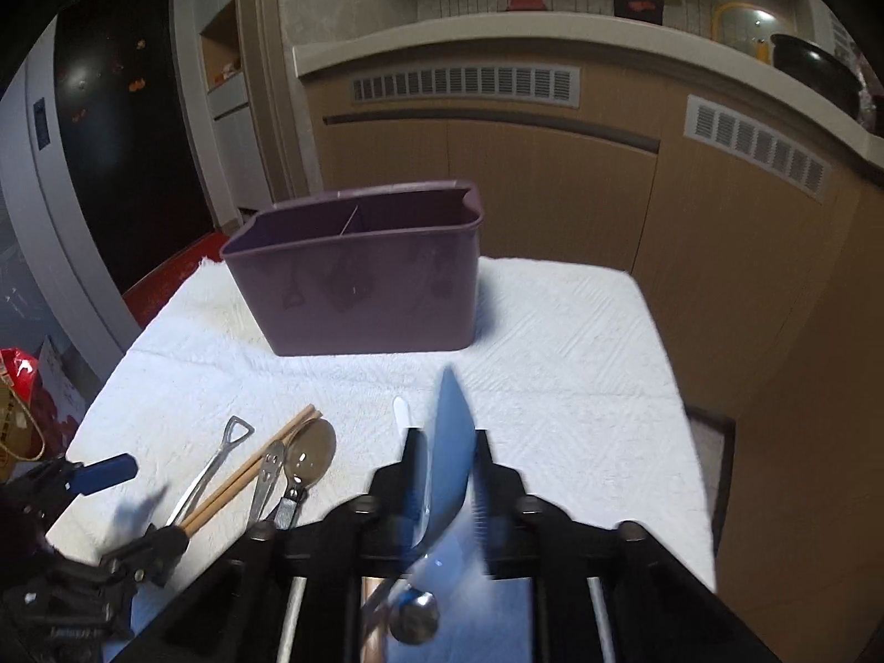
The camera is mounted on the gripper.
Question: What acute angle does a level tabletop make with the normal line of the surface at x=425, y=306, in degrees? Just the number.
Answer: 0

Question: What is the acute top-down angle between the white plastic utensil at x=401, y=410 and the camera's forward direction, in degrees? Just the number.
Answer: 9

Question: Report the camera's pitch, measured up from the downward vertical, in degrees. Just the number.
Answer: 47

